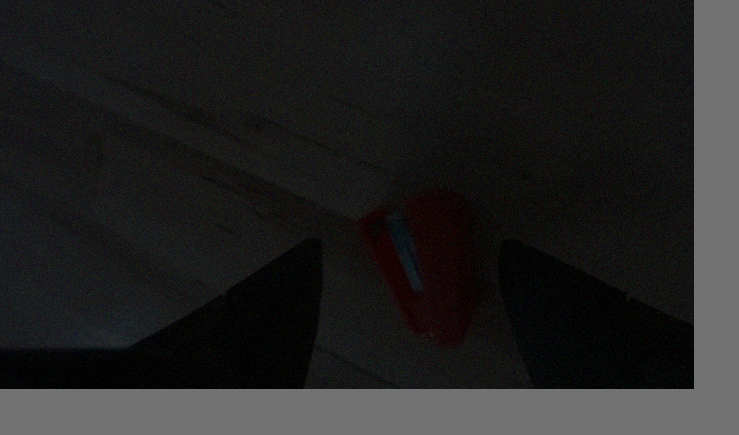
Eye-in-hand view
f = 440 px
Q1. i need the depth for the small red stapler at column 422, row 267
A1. Around 106mm.

